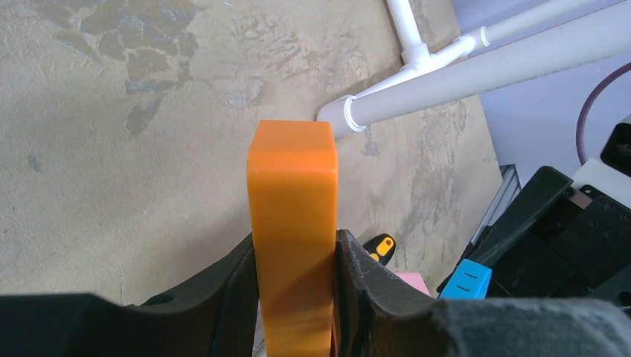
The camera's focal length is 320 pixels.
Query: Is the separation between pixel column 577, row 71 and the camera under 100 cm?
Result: yes
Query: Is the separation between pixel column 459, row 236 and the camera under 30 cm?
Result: no
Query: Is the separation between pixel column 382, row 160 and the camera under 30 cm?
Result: no
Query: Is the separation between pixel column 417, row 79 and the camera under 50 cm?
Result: yes
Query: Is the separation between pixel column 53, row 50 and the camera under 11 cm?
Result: no
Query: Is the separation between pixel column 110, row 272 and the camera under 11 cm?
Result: no
